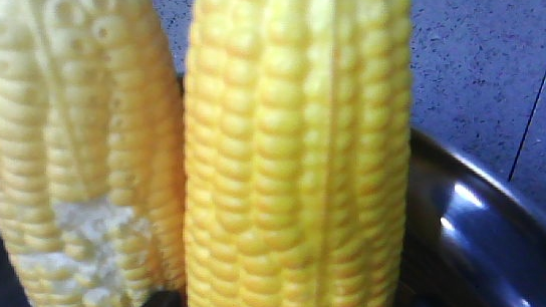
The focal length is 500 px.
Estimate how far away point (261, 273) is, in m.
0.088
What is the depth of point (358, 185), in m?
0.083
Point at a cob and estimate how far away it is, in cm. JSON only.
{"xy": [298, 78], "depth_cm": 7.5}
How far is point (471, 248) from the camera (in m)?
0.117
